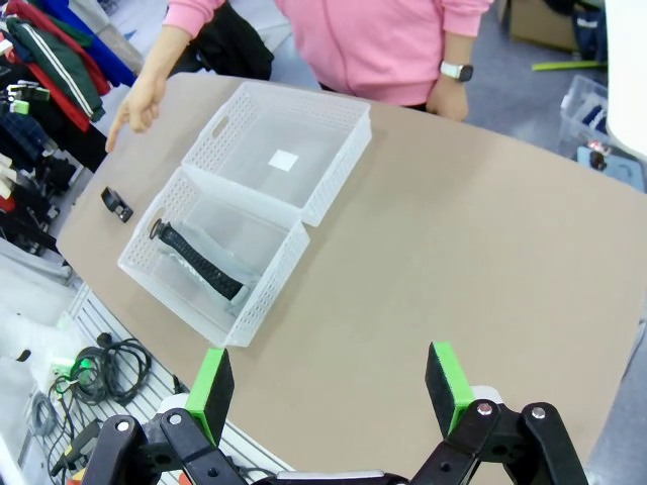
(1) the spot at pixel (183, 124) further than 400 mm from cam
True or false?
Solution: true
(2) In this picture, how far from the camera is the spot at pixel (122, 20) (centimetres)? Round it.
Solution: 395 cm
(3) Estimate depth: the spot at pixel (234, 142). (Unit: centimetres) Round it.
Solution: 70 cm
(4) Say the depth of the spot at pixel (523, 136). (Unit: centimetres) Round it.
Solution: 153 cm
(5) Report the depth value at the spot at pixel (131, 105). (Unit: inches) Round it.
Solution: 22 in
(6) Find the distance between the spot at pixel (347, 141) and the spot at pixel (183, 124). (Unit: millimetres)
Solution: 479 mm
